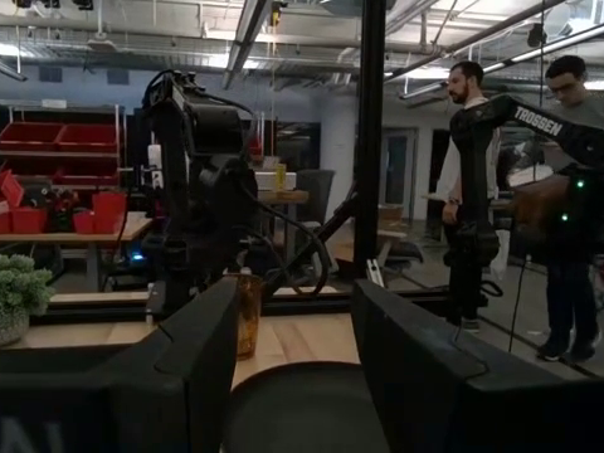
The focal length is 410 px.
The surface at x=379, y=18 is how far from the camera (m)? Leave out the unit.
0.77

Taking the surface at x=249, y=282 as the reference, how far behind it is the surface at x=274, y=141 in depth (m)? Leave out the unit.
4.80

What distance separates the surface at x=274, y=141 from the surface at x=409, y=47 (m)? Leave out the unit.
1.94

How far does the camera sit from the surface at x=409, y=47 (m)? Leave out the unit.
4.76

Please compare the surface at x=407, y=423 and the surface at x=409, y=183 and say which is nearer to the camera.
surface at x=407, y=423

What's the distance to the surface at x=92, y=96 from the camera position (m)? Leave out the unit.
4.96

